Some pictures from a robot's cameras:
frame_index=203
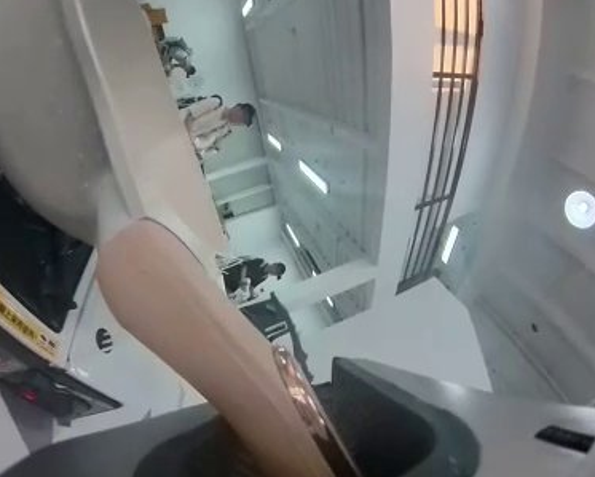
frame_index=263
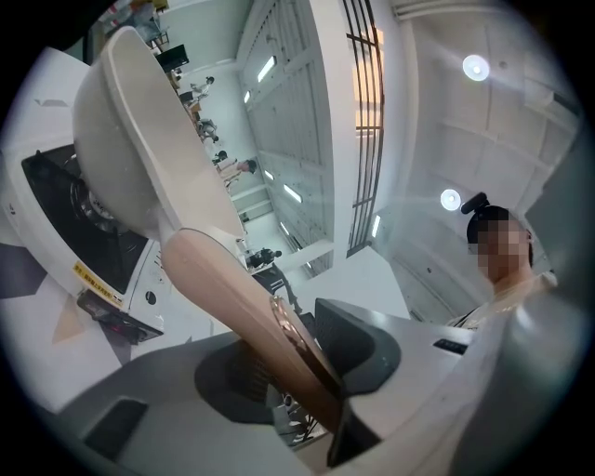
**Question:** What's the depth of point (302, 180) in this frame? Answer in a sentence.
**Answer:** Its depth is about 11.5 feet.

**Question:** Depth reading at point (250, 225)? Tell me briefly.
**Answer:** Estimated at 16.7 feet.

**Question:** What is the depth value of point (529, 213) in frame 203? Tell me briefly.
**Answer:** Close to 9.2 feet.

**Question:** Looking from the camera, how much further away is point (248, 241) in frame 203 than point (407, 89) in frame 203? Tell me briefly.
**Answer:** By about 11.2 feet.

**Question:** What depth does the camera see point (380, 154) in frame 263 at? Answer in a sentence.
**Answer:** It's 7.8 feet away.

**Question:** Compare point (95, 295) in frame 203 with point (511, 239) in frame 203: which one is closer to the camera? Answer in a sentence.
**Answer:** Point (95, 295) in frame 203 is nearer.

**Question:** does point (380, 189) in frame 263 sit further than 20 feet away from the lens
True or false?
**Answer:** False

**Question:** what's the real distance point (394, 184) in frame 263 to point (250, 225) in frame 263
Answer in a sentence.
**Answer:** I get 15.9 feet.

